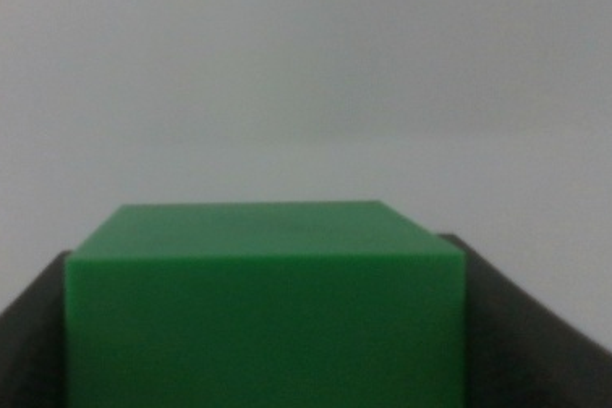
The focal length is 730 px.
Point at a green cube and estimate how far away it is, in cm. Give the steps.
Location: (271, 305)
Edges: (65, 305), (462, 305)
Apparent size = 462 - 65 = 397 px
True size ≈ 5.3 cm
Depth = focal length × true size / apparent size = 730 × 5.3 / 397 = 9.7 cm
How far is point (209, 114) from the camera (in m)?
0.200
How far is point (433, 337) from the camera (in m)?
0.099
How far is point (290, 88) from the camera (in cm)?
20.1
